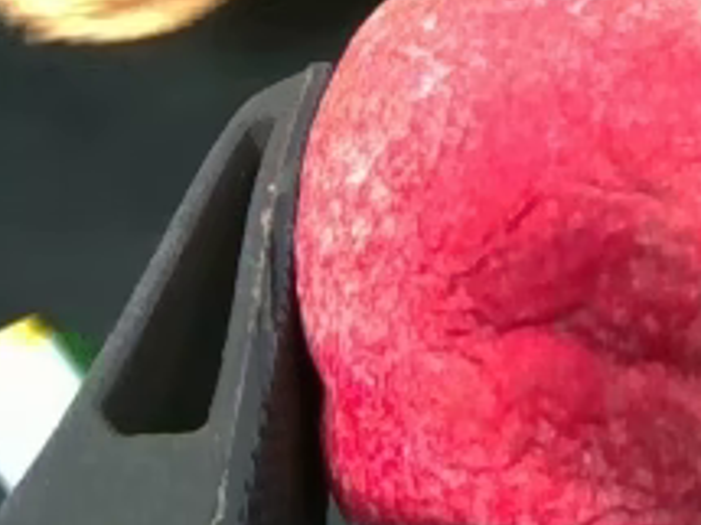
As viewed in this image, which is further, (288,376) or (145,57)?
(145,57)

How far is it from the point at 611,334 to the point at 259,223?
0.04 meters

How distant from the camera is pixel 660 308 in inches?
3.09

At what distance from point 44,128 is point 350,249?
0.461 feet

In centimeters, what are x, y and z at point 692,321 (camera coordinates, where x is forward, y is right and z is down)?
(7.8, 2.6, 0.5)

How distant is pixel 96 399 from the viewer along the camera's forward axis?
9.2 cm

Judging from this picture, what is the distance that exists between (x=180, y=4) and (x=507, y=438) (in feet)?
0.51

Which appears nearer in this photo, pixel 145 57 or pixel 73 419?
pixel 73 419

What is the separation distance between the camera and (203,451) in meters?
0.09

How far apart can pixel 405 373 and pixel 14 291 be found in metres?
0.14

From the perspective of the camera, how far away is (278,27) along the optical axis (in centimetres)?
22.3

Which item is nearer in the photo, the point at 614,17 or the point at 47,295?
the point at 614,17

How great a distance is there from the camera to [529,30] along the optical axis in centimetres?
8.7

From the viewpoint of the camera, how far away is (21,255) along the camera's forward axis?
0.705ft

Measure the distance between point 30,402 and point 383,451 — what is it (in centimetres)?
13.3

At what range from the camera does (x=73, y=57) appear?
215mm

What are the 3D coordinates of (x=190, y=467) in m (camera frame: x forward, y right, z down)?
(0.086, -0.012, 0.015)

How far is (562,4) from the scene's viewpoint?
0.09 meters

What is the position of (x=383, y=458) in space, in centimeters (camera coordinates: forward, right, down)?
(8.9, 0.3, 1.6)

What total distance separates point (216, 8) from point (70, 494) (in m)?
0.15

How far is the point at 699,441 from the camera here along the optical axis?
0.08 meters
